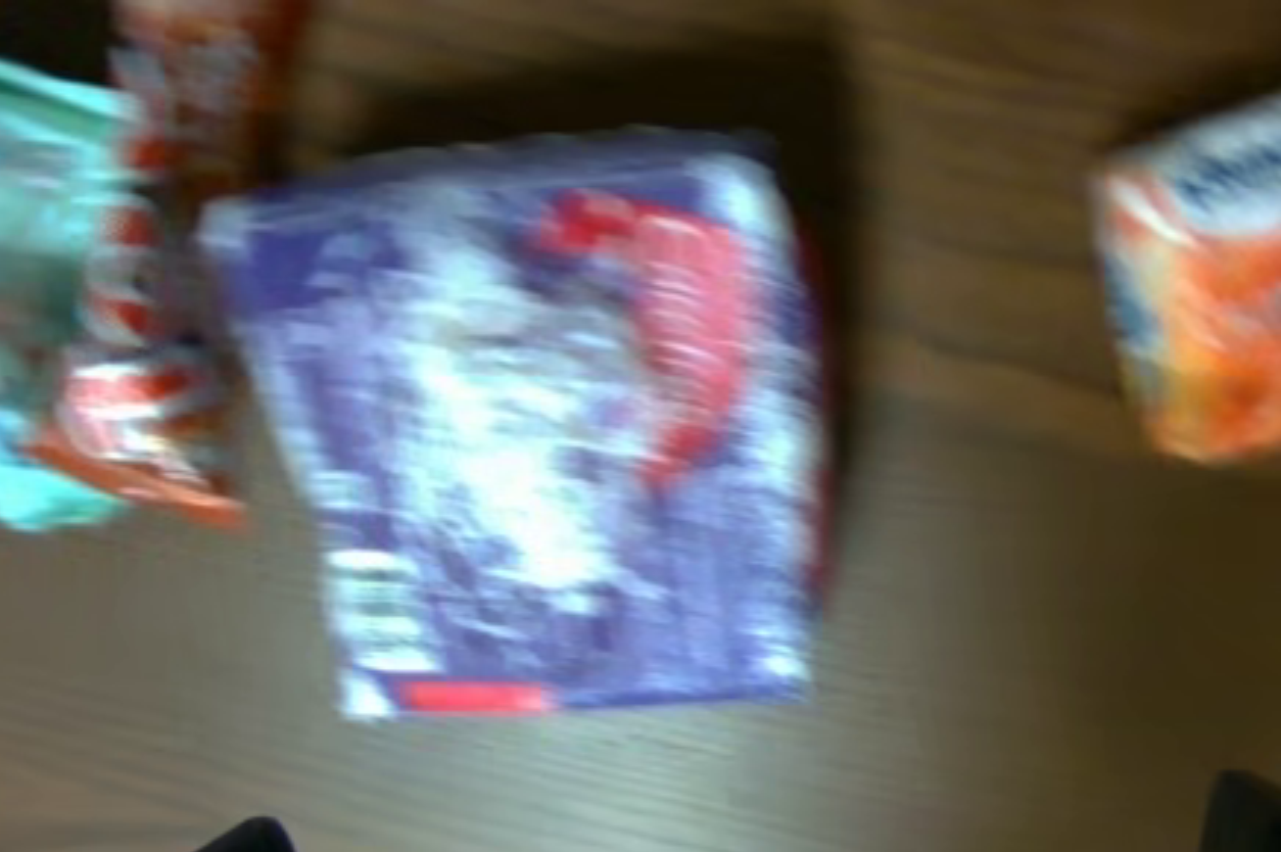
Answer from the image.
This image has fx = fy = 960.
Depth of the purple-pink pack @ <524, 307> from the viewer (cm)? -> About 18.9 centimetres.
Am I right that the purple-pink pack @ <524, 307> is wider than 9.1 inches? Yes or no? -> No.
